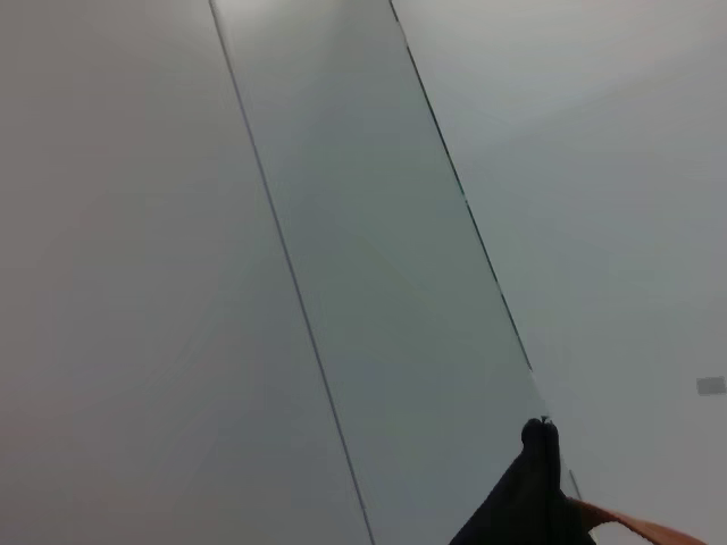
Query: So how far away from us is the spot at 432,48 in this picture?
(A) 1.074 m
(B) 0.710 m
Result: (A)
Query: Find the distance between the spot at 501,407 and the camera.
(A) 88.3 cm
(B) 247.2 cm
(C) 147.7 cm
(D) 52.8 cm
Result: (A)
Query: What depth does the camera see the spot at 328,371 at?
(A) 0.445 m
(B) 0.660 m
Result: (B)
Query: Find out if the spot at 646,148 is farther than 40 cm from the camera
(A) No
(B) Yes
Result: (B)
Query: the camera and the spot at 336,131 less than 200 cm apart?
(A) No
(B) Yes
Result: (B)
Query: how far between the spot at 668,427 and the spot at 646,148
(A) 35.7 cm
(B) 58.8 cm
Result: (A)
